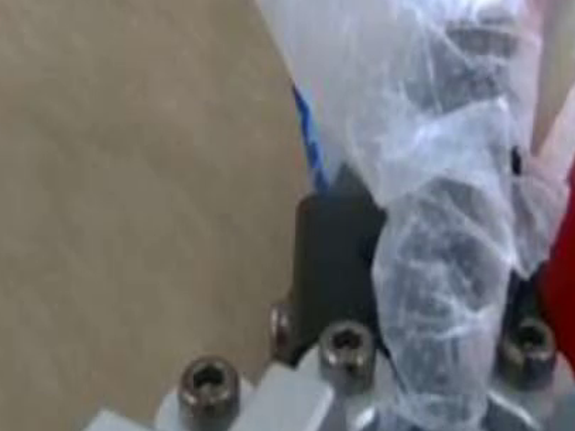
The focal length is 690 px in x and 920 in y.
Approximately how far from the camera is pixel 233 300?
0.391 m

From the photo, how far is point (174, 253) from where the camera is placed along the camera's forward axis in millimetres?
393

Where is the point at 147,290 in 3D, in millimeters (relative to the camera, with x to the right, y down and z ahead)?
(-76, 30, 386)

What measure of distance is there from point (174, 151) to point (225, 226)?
0.149 feet

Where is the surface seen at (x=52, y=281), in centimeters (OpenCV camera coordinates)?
(-12.5, 2.6, 38.0)

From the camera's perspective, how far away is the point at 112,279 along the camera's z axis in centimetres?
38.5

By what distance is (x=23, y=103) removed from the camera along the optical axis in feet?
1.326

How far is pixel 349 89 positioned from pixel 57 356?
0.967 feet

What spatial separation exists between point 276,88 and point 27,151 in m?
0.146

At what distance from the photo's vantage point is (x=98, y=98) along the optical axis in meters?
0.411

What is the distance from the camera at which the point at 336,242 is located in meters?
0.117

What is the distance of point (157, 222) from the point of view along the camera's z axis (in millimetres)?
396

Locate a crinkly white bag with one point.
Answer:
(449,81)

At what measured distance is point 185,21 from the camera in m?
0.432
